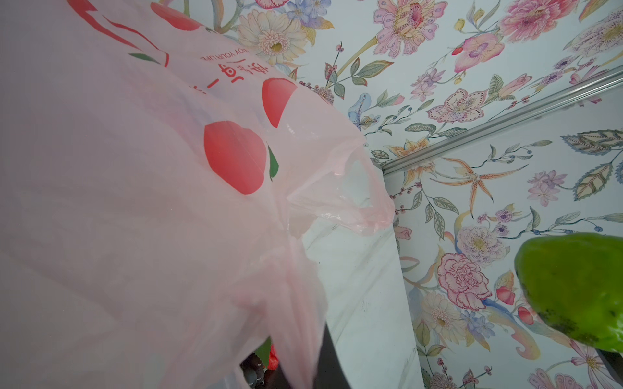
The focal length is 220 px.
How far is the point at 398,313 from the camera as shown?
2.105ft

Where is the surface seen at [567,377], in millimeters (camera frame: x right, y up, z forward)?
(603, -412, 510)

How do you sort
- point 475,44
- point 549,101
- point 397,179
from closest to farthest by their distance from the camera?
point 475,44 < point 549,101 < point 397,179

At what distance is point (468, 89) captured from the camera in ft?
1.964

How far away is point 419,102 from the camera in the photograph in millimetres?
641

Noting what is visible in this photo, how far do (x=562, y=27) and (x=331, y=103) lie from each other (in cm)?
50.5

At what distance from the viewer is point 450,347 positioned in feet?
2.184

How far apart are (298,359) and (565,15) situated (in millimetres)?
744

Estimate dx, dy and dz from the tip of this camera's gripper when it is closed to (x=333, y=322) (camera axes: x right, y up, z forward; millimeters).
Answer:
(50, -200, 346)

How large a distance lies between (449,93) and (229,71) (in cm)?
63.8

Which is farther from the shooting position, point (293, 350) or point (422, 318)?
point (422, 318)

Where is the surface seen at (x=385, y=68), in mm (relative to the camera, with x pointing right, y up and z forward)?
(189, 278, 536)

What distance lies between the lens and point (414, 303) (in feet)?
2.501

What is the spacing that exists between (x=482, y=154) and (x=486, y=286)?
1.270 feet

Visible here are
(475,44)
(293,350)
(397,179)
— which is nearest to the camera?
(293,350)

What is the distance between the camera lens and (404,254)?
0.821m

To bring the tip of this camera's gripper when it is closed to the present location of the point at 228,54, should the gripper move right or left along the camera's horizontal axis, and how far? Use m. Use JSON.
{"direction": "left", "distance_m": 0.078}

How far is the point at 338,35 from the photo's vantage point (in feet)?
1.502

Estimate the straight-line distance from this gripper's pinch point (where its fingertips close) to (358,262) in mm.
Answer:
508

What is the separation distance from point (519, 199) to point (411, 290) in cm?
42.0

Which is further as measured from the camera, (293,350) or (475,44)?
(475,44)

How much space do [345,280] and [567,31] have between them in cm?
70.0

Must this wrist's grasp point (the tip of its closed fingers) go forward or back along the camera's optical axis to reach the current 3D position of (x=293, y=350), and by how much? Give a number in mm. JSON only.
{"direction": "back", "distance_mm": 27}

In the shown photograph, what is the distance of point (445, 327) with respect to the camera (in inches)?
27.03

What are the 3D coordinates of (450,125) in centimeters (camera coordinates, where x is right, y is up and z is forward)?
(46.9, 19.7, 72.2)

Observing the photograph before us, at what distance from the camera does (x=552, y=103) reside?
618 millimetres

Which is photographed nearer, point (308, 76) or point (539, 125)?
point (308, 76)
